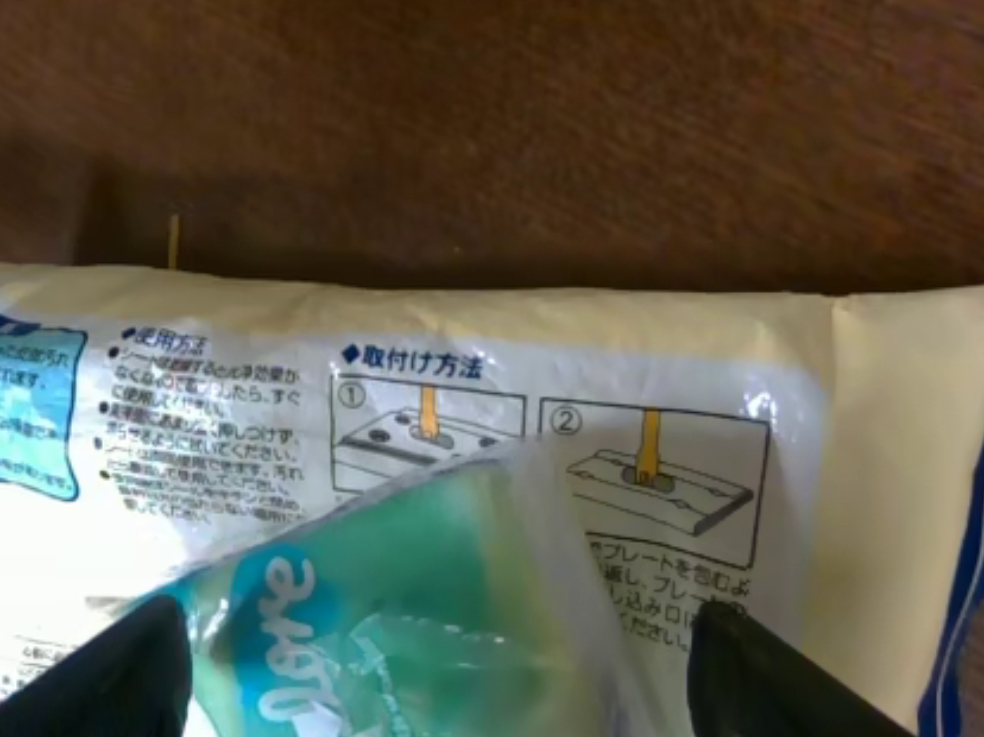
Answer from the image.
(1) Looking at the image, how far left or right of the fingertips is the packet at <91, 421>?
Solution: Left 5.9 cm.
(2) From the fingertips, how far forward (along the gripper axis) is the packet at <91, 421>?
Solution: Approx. 4.4 cm.
